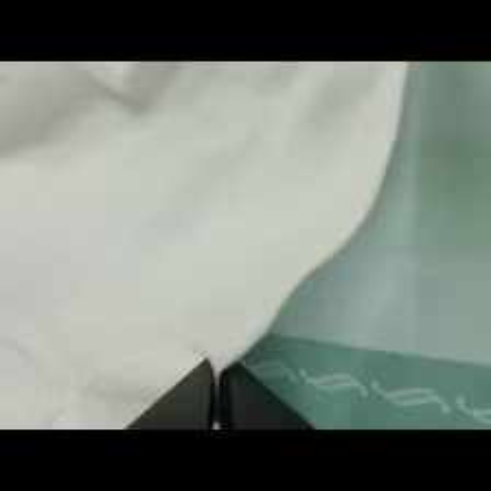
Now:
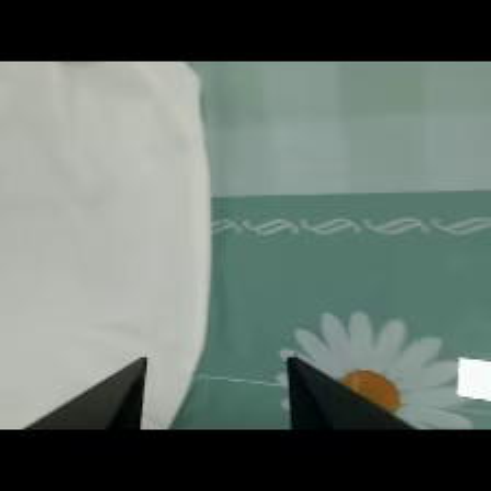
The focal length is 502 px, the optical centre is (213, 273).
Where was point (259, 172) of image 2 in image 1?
[483, 325]
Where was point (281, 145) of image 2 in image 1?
out of view
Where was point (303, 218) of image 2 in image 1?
out of view
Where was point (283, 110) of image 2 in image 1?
out of view
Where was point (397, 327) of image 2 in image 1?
out of view
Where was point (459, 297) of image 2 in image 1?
out of view
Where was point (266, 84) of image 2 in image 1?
out of view
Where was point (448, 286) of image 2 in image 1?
out of view
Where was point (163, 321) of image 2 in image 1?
out of view
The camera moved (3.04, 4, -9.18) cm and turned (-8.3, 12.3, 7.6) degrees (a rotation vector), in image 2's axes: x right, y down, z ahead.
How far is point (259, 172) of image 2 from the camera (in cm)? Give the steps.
In image 1: (483, 325)
Lens distortion: small
Corrected for the turn = (483, 325) rotated by (8.3, -12.3, -7.6) degrees = (356, 224)
Disparity in x = 356 - 259 = 97 px
Pixels from centre = 356 - 213 = 143 px
Depth = (focal length * move right - pixels from centre * move ahead) / disparity = (502 * 3.04 - 143 * (-9.18)) / 97 = (1526.08 - (-1312.74)) / 97 = 2838.82 / 97 = 29.3 cm
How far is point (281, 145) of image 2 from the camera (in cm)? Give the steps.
In image 1: out of view, so can't triangulate
Depth by eye ~ 28.6 cm
